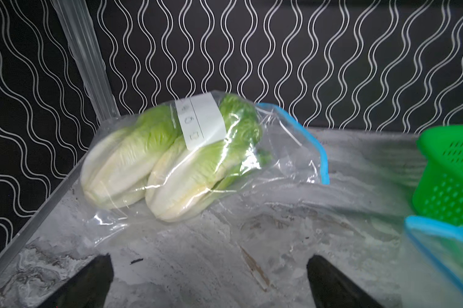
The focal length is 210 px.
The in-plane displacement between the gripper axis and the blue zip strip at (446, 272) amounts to 26.8 centimeters right and 13.2 centimeters down.
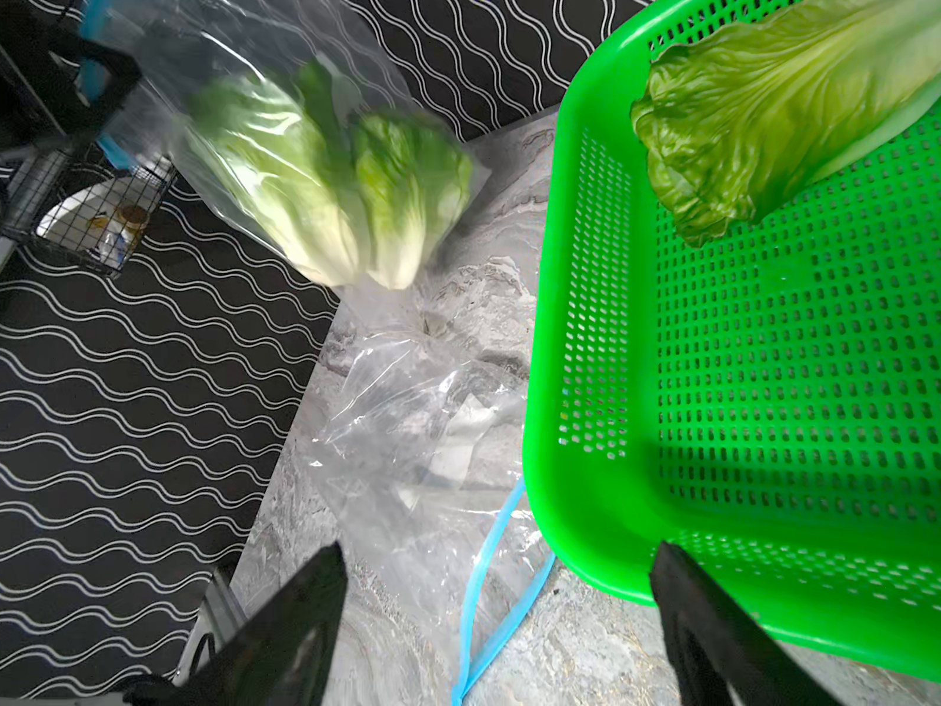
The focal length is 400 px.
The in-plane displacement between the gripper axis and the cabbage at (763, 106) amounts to 13.6 centimeters right and 10.0 centimeters up.
